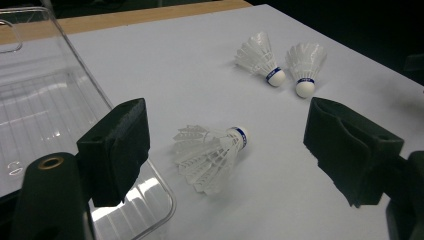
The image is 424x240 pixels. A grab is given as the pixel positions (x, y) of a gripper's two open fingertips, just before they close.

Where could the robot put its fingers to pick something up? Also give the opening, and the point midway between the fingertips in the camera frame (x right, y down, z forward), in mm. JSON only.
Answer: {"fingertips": [[170, 133], [251, 159]], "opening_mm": 90, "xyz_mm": [-2, 27, 228]}

